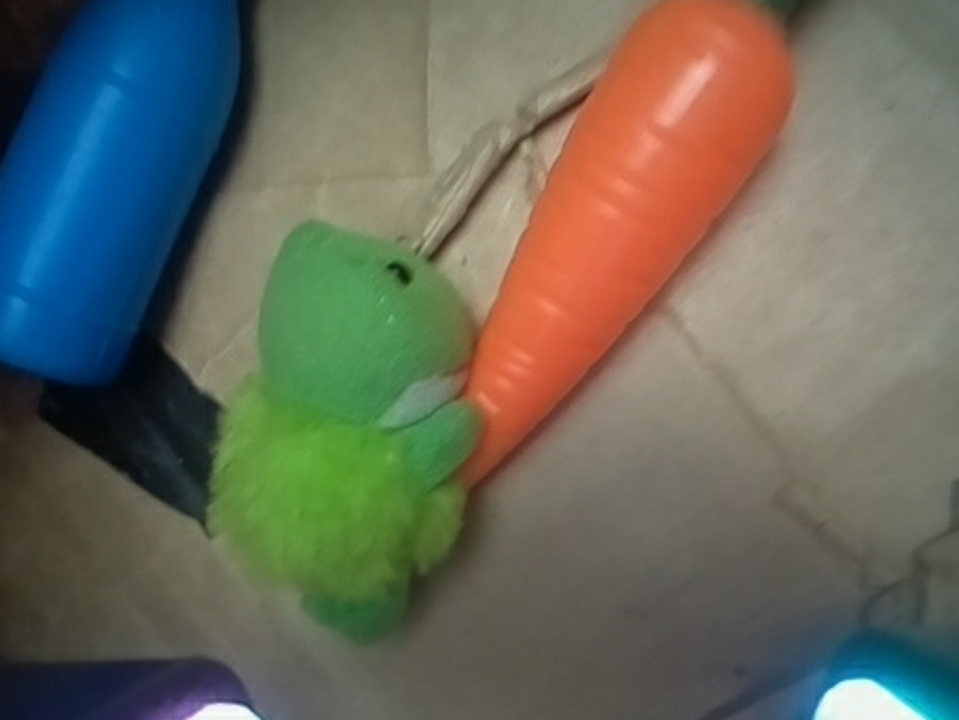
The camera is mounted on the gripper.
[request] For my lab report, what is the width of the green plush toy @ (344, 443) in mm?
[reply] Around 39 mm, I'd say.
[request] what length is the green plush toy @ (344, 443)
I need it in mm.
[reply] Best guess, 57 mm.
